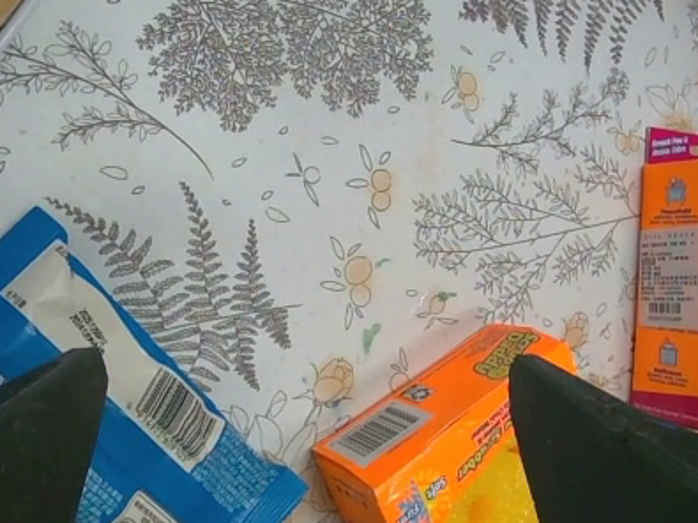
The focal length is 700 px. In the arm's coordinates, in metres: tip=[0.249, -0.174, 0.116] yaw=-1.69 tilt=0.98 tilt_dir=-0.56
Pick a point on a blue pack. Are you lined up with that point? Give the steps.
Blue pack: pixel (142, 451)
Going straight down, the gripper lands at: (153, 330)
Offset right in the picture ≈ -0.010 m
Offset up in the picture ≈ -0.035 m
Picture right, in the arm's axes = (cos(yaw), sin(yaw)) = (cos(-1.69), sin(-1.69)) = (-0.119, -0.993)
Picture up, in the arm's axes = (-sin(yaw), cos(yaw)) = (0.993, -0.119)
Move = offset right × picture right + offset up × picture up = -0.010 × (-0.119, -0.993) + (-0.035) × (0.993, -0.119) = (-0.034, 0.014) m
New position = tip + move = (0.249, -0.174) + (-0.034, 0.014) = (0.215, -0.160) m
Length of the move = √((-0.034)² + 0.014²) = 0.037 m
Lined up (within 0.02 m)? 0.037 ≥ 0.02, so no
